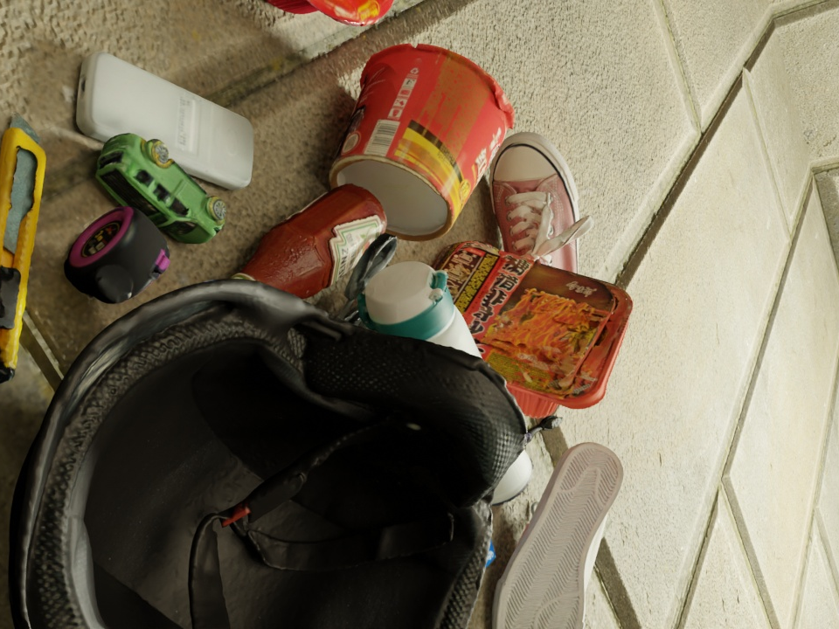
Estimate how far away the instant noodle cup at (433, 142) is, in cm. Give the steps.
Edge pixels: (481, 68), (386, 230)
Actual size parallel to the image plane ≈ 15.6 cm
Apparent size = √((481 − 386)² + (230 − 68)²) = 188 px
Focal length ≈ 800 px
Depth = focal length × actual size / apparent size = 800 × 15.6 / 188 = 66.4 cm
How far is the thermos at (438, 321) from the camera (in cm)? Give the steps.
Edge pixels: (381, 270), (530, 480)
Actual size parallel to the image plane ≈ 20.6 cm
Apparent size = √((530 − 381)² + (480 − 270)²) = 257 px
Depth = focal length × actual size / apparent size = 800 × 20.6 / 257 = 64.1 cm
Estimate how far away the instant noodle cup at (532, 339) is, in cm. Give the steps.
Edge pixels: (434, 264), (627, 324)
Actual size parallel to the image plane ≈ 18.5 cm
Apparent size = √((627 − 434)² + (324 − 264)²) = 202 px
Depth = focal length × actual size / apparent size = 800 × 18.5 / 202 = 73.3 cm
